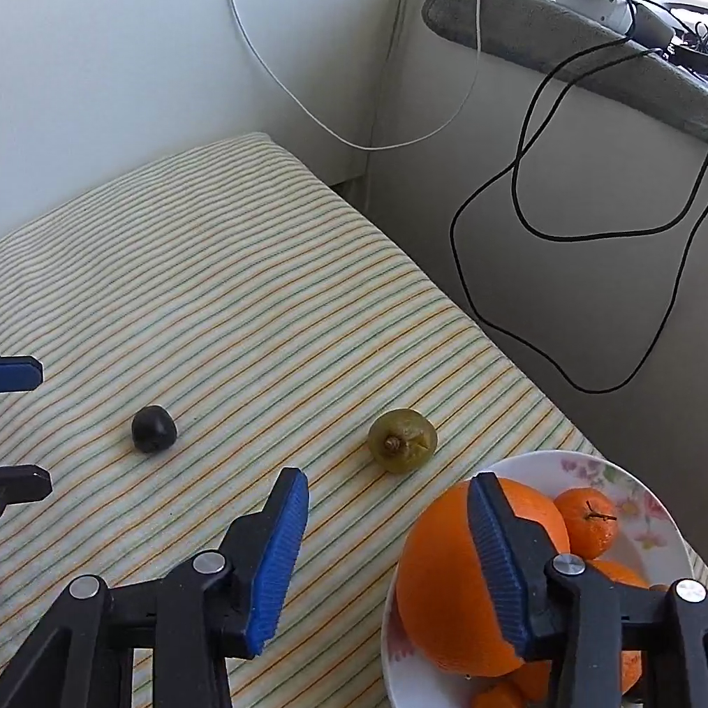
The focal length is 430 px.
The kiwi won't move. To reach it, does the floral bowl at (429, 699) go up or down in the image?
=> Up.
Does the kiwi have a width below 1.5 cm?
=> No.
